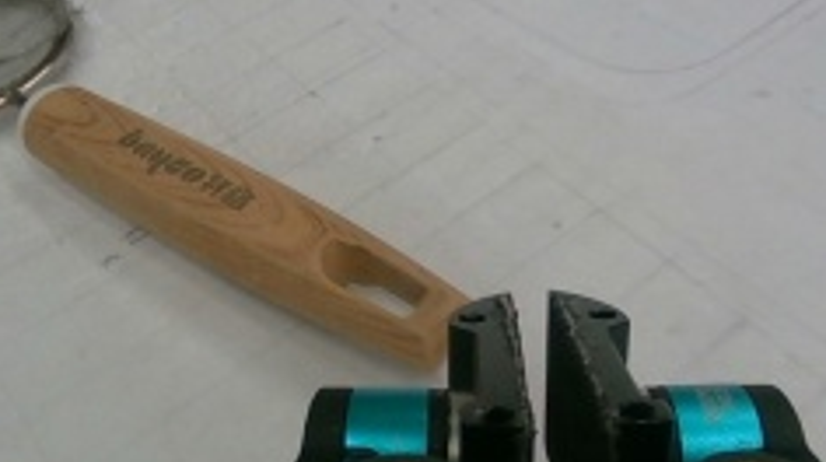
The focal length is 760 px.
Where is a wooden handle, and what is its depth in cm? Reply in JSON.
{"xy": [225, 215], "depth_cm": 14.8}
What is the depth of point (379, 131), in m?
0.185
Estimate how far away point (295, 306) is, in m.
0.144
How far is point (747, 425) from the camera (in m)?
0.080
